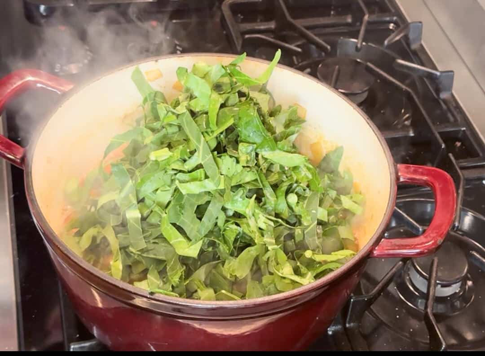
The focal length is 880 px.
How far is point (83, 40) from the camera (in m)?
0.927
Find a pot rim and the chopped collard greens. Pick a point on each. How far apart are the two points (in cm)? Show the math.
Pot rim: pixel (178, 300), depth ≈ 59.4 cm
Chopped collard greens: pixel (214, 193), depth ≈ 68.3 cm
Offset in the image plane ≈ 7.3 cm
Depth offset = 68.3 - 59.4 = 8.9 cm
Total distance = sqrt(offset in the image plane^2 + depth offset^2) = sqrt(7.3^2 + 8.9^2) = 11.5 cm
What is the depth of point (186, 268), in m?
0.679
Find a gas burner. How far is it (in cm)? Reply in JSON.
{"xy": [446, 278], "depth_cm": 74.3}
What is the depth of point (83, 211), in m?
0.730
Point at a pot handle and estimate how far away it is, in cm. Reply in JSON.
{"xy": [438, 217], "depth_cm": 66.6}
